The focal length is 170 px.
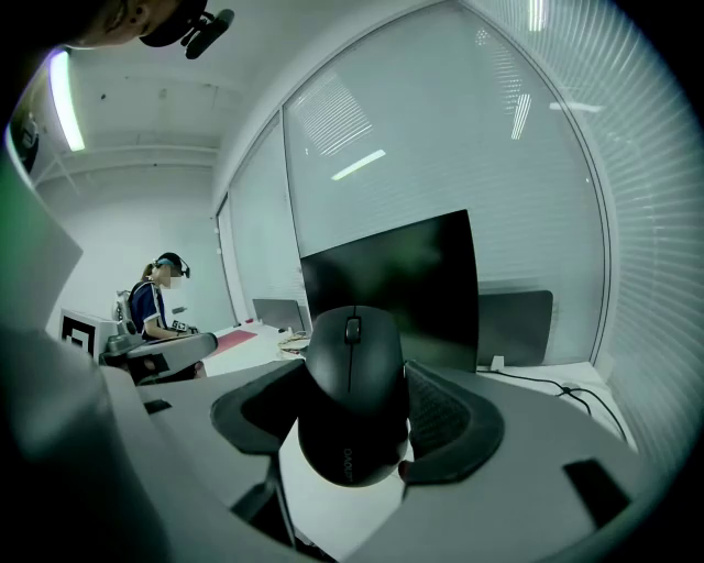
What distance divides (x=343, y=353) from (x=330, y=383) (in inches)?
0.82

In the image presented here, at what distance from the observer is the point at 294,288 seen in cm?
100.1

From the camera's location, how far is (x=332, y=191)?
698 millimetres

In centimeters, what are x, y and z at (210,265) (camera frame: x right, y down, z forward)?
(-229.5, -23.6, 217.8)

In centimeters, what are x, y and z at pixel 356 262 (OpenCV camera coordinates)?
(1.0, -5.2, 47.9)

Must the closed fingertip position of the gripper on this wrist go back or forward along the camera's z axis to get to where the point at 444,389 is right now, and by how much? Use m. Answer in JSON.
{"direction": "back", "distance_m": 0.042}

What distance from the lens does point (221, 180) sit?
1.73 metres

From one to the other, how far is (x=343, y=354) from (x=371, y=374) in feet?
0.07

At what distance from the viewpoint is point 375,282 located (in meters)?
0.45

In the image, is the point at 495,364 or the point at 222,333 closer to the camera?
the point at 495,364

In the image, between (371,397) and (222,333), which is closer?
(371,397)

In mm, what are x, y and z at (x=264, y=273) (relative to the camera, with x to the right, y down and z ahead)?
(-717, -56, 1244)

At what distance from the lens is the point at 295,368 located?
0.304 feet

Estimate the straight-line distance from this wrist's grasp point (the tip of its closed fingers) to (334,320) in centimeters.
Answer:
2.6

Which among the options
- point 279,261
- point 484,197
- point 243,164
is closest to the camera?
point 484,197

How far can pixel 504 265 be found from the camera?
382mm

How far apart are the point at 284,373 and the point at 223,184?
2657 mm

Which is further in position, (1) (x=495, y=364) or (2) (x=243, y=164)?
(2) (x=243, y=164)

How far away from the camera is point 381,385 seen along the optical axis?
93 mm

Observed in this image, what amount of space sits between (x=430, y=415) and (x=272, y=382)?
0.09 metres

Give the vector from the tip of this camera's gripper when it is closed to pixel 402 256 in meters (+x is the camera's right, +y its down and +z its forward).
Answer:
(0.123, -0.109, 0.277)

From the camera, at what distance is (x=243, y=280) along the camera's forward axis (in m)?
1.62

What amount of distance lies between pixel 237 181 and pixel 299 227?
1.33m

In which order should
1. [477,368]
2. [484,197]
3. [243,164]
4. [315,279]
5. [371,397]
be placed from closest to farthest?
[371,397]
[484,197]
[477,368]
[315,279]
[243,164]

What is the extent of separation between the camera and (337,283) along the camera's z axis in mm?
554

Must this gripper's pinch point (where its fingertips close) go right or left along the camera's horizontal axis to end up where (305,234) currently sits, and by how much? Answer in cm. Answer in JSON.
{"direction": "left", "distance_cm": 25.5}

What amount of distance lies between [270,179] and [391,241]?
1.11 meters
